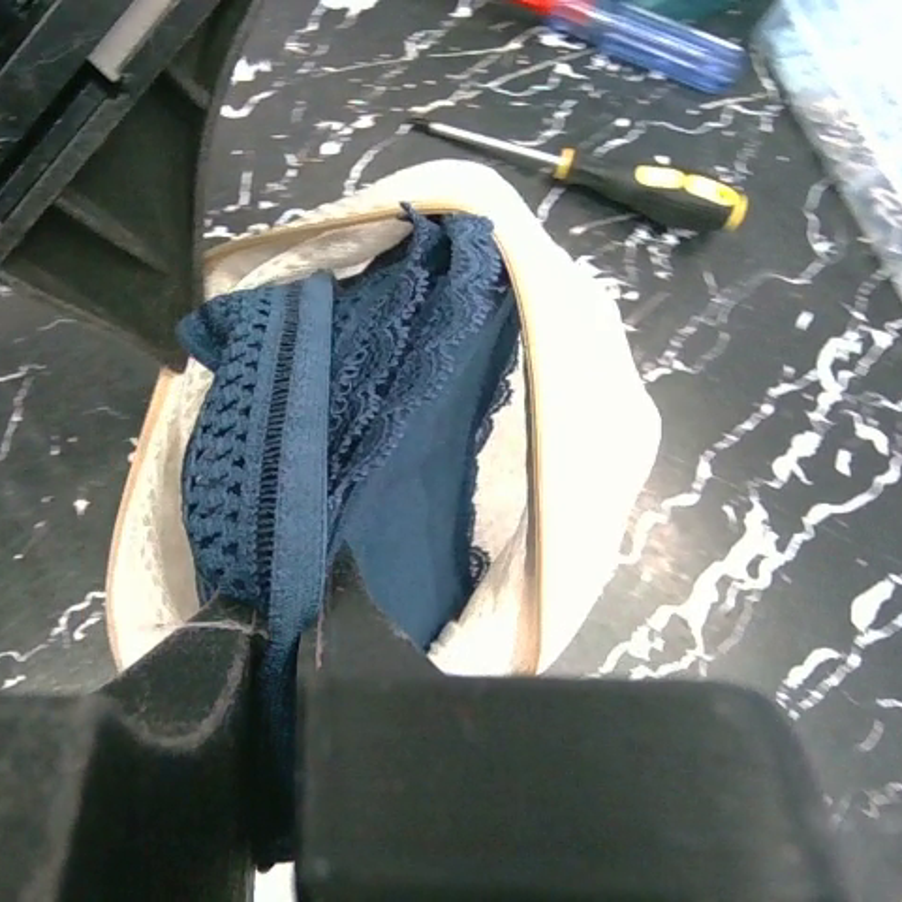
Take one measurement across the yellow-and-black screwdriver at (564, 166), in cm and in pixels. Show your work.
True size ≈ 15.7 cm
Edges: (415, 125), (744, 217)
Size in pixels = √((744 - 415)² + (217 - 125)²) = 342 px
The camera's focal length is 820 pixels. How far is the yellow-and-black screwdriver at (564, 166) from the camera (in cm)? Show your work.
Distance = focal length · true size / size in pixels = 820 · 15.7 / 342 = 37.6 cm
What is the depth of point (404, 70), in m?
0.392
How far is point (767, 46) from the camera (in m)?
0.409
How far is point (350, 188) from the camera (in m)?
0.376
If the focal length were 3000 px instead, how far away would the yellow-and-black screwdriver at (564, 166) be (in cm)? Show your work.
Distance = focal length · true size / size in pixels = 3000 · 15.7 / 342 = 137.7 cm
